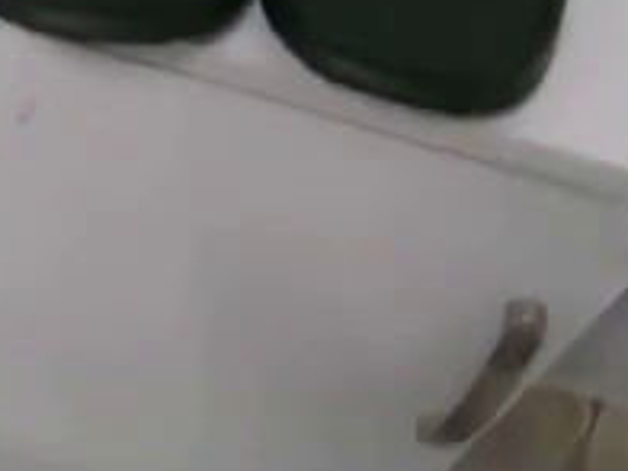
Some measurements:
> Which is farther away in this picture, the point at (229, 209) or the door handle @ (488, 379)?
It's the door handle @ (488, 379).
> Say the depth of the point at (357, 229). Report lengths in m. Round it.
Somewhere near 0.30 m.
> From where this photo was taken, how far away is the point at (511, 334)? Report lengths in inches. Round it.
About 13 in from the camera.
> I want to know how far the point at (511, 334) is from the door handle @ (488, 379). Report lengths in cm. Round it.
That's roughly 3 cm.
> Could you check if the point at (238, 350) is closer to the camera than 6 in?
no
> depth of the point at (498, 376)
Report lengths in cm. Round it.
It's 35 cm away.
